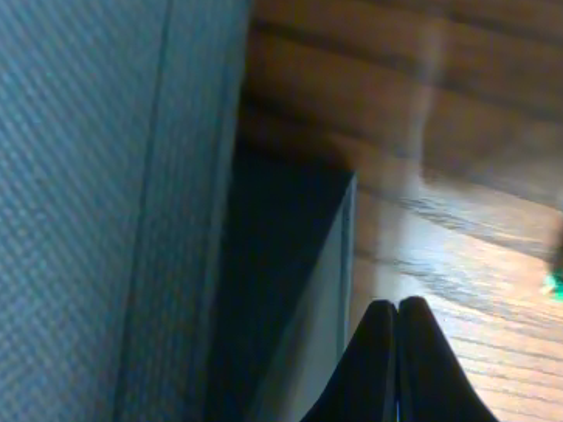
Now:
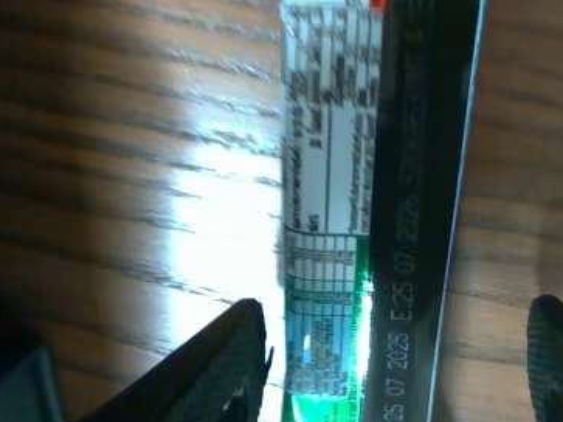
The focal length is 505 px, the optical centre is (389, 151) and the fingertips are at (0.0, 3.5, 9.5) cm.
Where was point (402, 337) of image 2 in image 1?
out of view
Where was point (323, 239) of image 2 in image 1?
out of view
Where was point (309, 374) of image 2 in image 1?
out of view
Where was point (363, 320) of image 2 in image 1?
out of view
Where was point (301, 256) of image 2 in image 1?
out of view
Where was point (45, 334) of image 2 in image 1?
[349, 158]
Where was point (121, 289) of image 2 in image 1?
[419, 100]
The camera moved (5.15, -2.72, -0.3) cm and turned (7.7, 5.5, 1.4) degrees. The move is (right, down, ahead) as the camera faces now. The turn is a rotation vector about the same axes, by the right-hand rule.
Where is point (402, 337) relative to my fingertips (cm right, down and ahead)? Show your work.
Match in image 1: out of view, so can't triangulate
Depth ≈ 8.6 cm
Right of the camera = (x - centre x) × depth / focal length = (402 - 389) × 8.6 / 505 = 0.2 cm
Down from the camera = (y - centre y) × depth / focal length = (337 - 151) × 8.6 / 505 = 3.2 cm
From the fingertips = (right, down, depth) - fingertips = (0.2, 3.2, 8.6) - (0.0, 3.5, 9.5) = (0.2, -0.3, -0.9) cm
Between the fingers? yes
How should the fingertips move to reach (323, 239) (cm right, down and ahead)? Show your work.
Match in image 1: out of view, so can't triangulate
Depth ≈ 7.9 cm
Right of the camera = (x - centre x) × depth / focal length = (323 - 389) × 7.9 / 505 = -1.0 cm
Down from the camera = (y - centre y) × depth / focal length = (239 - 151) × 7.9 / 505 = 1.4 cm
From the fingertips = (right, down, depth) - fingertips = (-1.0, 1.4, 7.9) - (0.0, 3.5, 9.5) = (-1.0, -2.1, -1.6) cm
Between the fingers? no
